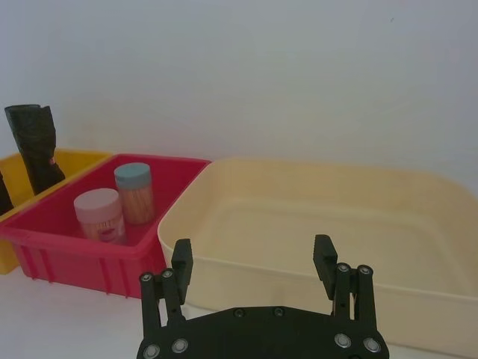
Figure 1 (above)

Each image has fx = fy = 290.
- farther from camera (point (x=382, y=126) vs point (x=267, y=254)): point (x=382, y=126)
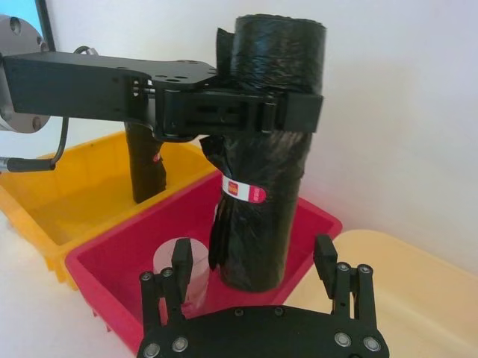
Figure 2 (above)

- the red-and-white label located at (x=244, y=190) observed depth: 17cm
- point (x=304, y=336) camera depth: 10cm
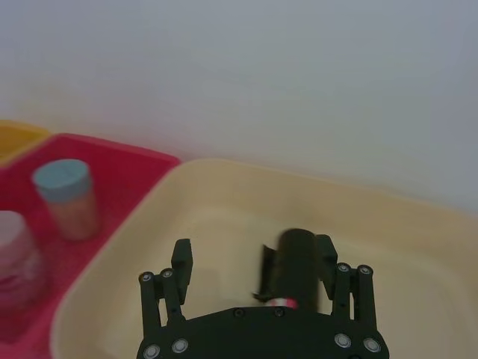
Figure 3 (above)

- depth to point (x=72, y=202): 31cm
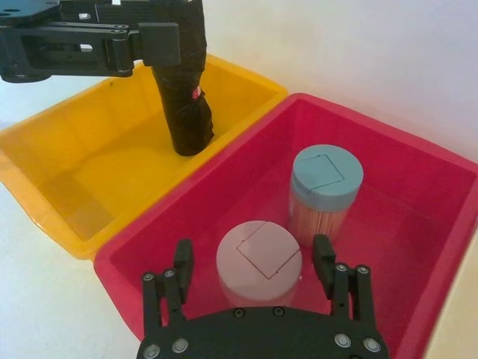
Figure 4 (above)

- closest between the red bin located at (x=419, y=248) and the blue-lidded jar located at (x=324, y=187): the blue-lidded jar
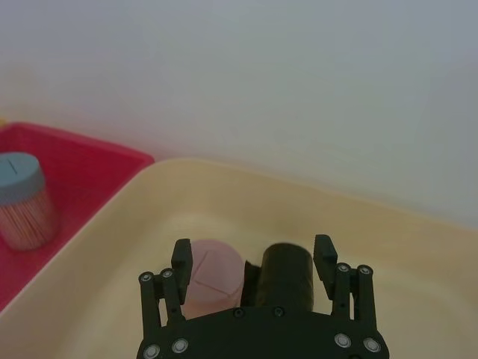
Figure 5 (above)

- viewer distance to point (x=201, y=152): 36cm
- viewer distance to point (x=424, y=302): 27cm
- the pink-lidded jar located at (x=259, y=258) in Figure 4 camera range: 17cm
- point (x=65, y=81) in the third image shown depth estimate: 41cm
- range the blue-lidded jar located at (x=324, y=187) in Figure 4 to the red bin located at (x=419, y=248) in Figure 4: 13cm
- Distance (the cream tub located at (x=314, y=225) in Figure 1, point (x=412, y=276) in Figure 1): 14cm
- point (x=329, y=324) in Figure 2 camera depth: 11cm
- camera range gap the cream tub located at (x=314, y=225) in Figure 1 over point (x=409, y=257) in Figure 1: 6cm
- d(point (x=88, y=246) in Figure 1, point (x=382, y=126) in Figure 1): 43cm
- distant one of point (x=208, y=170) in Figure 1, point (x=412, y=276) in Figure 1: point (x=208, y=170) in Figure 1
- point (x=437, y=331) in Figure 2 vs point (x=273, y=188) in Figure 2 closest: point (x=273, y=188) in Figure 2
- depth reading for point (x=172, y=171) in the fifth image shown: 30cm
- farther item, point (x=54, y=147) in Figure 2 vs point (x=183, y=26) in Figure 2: point (x=54, y=147) in Figure 2
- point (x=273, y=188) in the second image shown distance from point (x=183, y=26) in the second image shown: 39cm
